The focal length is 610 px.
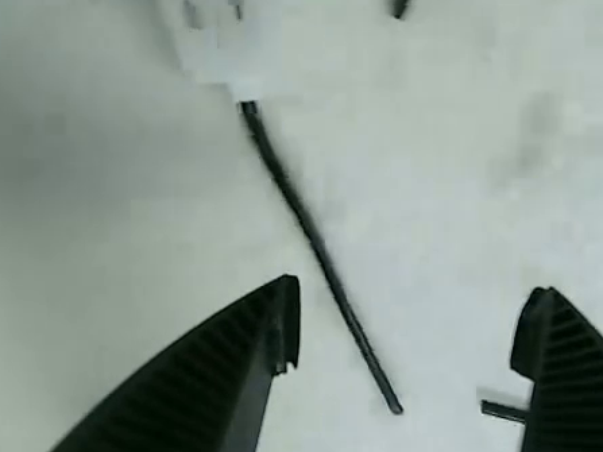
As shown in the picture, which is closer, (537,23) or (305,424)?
(537,23)

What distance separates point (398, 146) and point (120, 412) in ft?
0.419

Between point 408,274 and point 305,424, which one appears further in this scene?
point 305,424

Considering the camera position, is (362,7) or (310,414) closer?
(362,7)

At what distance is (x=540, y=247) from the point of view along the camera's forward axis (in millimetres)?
205

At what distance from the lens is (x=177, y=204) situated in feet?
0.686

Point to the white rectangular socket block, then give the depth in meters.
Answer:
(211, 26), 0.182 meters

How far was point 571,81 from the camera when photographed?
0.181 metres

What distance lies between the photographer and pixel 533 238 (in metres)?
0.204

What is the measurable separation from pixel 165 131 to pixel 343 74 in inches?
2.36

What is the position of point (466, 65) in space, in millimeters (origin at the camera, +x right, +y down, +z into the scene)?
(49, -48, 181)

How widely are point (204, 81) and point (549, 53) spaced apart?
104 millimetres

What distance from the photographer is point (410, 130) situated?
191mm

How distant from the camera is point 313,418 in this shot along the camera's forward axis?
248 mm

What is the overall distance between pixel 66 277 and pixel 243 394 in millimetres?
146

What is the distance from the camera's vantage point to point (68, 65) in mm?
191

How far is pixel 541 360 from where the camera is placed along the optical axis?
0.101 metres

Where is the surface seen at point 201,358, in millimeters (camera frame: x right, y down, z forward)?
(-17, 23, 106)
